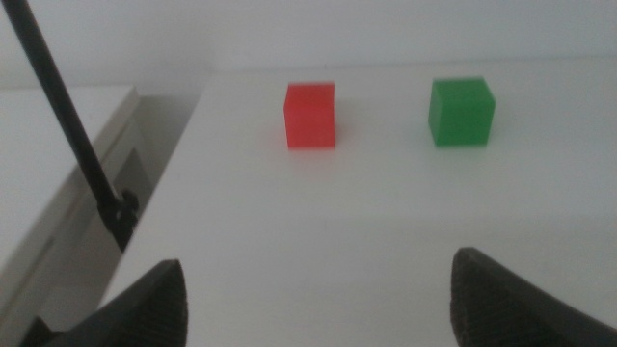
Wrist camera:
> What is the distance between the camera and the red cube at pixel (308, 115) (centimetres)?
42.8 cm
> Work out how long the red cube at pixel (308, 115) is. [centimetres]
7.2 cm
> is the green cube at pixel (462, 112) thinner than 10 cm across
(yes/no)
yes
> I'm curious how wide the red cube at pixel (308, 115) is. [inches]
2.0 in
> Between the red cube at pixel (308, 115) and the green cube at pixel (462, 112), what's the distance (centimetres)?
14.7 cm
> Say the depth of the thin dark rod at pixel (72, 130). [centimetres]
42.0 cm
